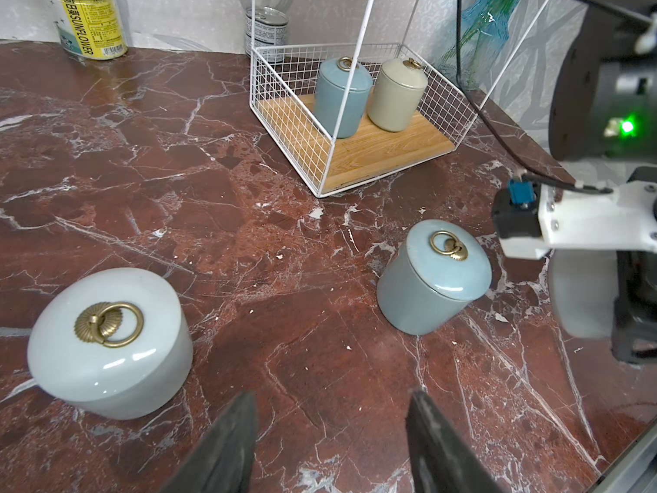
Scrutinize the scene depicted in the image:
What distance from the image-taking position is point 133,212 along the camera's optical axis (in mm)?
305

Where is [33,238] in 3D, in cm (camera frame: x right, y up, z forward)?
(-26.8, 0.7, 26.8)

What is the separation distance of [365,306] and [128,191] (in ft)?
0.92

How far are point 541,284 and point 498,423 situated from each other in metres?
0.20

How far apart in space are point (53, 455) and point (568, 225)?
0.37m

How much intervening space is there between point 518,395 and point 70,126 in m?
0.57

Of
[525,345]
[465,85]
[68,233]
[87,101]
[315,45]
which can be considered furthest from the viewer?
[465,85]

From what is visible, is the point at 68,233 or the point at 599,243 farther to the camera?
the point at 68,233

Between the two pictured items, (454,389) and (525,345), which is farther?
(525,345)

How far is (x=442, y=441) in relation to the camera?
7.2cm

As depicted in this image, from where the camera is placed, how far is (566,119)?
0.480 feet

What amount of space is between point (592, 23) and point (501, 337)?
0.29m

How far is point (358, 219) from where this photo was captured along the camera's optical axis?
376 mm

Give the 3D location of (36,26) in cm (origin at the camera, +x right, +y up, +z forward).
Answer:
(-42.3, 29.9, 42.0)

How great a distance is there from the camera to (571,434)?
288 millimetres

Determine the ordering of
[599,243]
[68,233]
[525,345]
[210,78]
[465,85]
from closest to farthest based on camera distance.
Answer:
[599,243] → [68,233] → [525,345] → [210,78] → [465,85]

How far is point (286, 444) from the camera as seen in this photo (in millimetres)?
229

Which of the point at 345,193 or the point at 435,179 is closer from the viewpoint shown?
the point at 345,193

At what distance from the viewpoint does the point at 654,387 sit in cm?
34.2

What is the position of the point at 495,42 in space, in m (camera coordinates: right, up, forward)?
(0.372, 0.425, 0.637)

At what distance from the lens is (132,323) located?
168 mm

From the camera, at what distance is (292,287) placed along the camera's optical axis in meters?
0.30

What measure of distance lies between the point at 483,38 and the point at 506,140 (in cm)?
22.6
